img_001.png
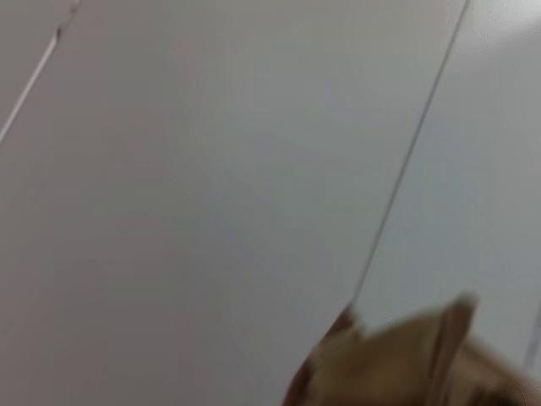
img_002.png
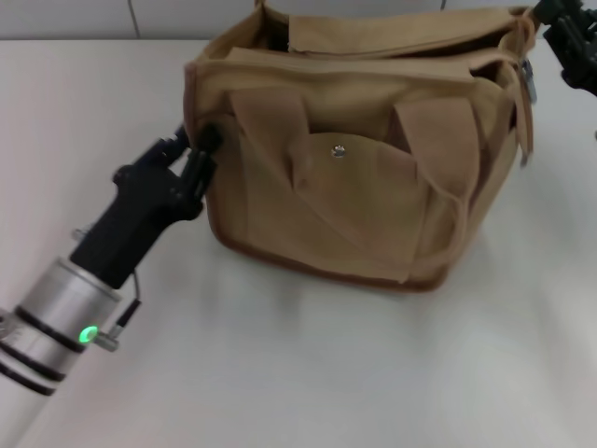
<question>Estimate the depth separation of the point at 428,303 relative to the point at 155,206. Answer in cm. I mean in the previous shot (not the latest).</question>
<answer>10 cm</answer>
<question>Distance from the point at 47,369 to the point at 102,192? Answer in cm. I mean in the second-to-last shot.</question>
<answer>18 cm</answer>
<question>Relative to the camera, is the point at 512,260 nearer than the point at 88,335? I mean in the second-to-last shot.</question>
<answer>no</answer>
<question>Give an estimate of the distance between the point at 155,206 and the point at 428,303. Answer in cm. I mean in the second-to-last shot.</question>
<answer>36 cm</answer>
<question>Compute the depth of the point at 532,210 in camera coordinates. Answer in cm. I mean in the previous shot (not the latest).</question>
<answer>70 cm</answer>
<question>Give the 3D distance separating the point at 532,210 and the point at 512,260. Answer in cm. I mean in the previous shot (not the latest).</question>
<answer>8 cm</answer>
